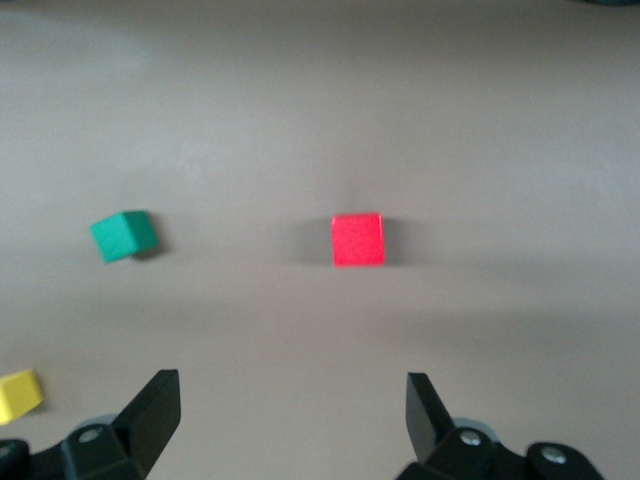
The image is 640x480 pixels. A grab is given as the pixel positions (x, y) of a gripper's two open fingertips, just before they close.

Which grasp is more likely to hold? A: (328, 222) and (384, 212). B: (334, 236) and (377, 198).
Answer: A

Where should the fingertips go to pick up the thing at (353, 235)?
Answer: [[325, 240], [390, 235]]

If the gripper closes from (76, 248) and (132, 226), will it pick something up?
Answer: No

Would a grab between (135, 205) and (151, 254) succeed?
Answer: Yes

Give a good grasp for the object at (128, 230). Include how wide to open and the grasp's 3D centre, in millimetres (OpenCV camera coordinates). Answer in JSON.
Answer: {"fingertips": [[121, 265], [130, 202]], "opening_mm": 83, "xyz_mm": [-247, -9, 483]}

